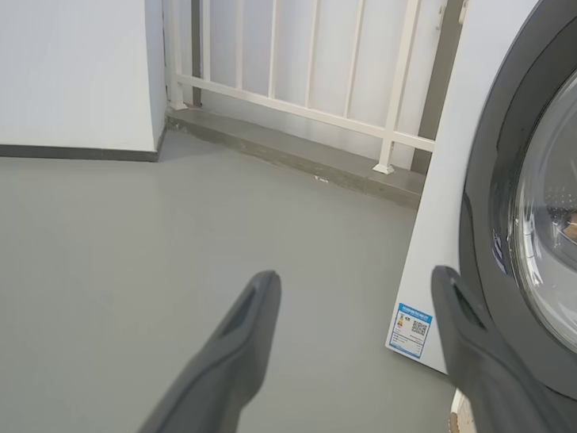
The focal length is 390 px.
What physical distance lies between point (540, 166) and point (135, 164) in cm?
141.8

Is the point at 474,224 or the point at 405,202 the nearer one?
the point at 474,224

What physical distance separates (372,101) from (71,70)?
1001mm

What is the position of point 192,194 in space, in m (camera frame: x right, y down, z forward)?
(-0.303, -0.071, 1.330)

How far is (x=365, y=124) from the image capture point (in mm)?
1326

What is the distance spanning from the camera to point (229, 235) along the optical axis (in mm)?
1108

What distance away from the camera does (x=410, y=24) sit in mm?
1113

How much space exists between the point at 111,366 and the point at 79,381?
4.7cm

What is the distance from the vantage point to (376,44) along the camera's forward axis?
1.235 m

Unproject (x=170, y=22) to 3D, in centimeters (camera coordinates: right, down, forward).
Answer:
(-45.3, -75.6, 158.9)

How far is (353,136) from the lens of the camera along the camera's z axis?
147.7 cm

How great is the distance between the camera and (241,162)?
1.612 meters

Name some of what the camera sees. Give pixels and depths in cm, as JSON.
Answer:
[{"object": "small blue sticker", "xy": [410, 329], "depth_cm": 67.5}]

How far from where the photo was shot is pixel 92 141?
4.998 ft

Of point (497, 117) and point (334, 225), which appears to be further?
point (334, 225)

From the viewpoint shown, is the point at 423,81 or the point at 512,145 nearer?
the point at 512,145

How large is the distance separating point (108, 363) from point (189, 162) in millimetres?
968

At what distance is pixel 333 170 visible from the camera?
1.418 m
